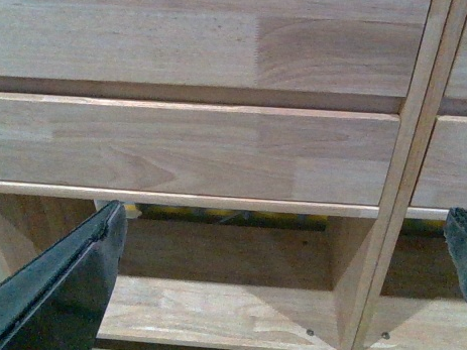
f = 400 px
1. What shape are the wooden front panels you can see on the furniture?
They are long, flat rectangles.
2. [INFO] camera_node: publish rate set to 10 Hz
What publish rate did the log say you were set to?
The log gives a publish rate of 10 Hz.
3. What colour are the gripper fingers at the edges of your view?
Dark, close to black
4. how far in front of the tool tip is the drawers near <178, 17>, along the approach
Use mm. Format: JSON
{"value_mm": 328}
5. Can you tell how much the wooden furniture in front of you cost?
No, I can't tell its price from the photo.
